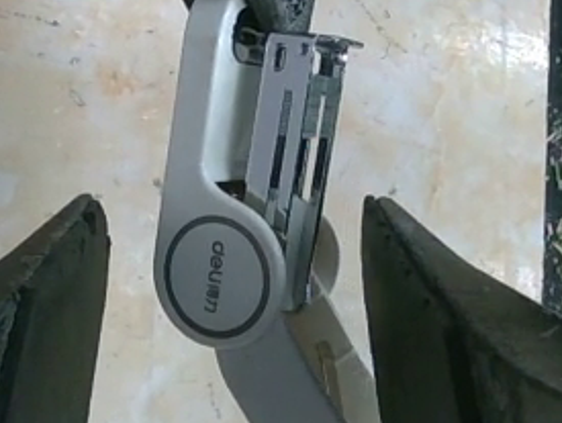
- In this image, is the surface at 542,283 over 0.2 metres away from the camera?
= Yep.
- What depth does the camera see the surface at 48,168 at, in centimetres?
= 26.7
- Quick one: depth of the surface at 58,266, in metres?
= 0.111
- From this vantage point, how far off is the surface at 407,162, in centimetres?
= 33.9
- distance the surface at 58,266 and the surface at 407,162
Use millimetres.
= 244
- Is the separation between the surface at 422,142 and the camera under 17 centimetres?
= Nope.
